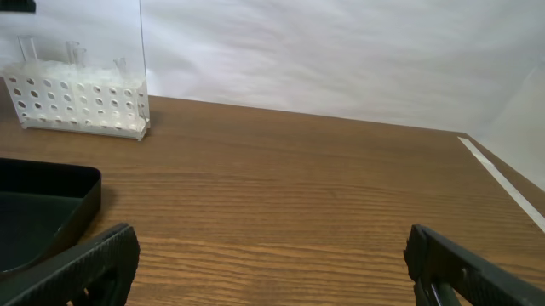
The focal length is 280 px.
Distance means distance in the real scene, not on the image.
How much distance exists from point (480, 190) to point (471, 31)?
1.081 ft

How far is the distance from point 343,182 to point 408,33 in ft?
1.17

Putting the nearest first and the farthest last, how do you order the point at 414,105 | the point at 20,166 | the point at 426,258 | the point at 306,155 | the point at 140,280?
the point at 426,258 < the point at 140,280 < the point at 20,166 < the point at 306,155 < the point at 414,105

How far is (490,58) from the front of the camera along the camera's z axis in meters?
0.60

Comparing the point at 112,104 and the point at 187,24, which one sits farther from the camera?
the point at 187,24

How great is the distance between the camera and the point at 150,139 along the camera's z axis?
46.1 cm

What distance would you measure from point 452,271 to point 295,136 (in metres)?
0.48

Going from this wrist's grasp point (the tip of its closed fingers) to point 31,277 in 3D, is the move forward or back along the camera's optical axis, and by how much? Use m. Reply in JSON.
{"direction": "back", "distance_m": 0.039}

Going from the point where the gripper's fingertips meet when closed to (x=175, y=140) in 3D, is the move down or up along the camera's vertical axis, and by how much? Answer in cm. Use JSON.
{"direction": "up", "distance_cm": 5.6}

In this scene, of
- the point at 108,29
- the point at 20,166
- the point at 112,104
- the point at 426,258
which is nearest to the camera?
the point at 426,258

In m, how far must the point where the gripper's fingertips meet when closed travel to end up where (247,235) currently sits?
0.23

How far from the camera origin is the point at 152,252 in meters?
0.28

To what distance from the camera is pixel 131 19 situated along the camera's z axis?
523 millimetres

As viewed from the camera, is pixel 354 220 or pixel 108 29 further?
pixel 108 29

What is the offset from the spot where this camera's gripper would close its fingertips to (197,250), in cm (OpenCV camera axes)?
(-7.9, 7.0, 19.6)

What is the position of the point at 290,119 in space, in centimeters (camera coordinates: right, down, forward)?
(4.3, -8.0, 61.3)

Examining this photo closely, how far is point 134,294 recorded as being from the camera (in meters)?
0.25

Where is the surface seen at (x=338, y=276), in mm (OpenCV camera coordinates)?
(72, 129, 295)

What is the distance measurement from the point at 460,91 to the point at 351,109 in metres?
0.25

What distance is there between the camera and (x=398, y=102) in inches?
25.56

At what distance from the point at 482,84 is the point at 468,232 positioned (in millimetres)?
418

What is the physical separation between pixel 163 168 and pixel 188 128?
0.13 m

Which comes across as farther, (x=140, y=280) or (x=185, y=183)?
(x=185, y=183)

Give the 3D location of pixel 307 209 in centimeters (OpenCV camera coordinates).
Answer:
(5.0, 7.3, 37.7)

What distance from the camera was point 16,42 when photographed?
0.53 m

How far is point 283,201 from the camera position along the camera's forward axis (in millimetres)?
383

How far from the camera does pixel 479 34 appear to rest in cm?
57.0
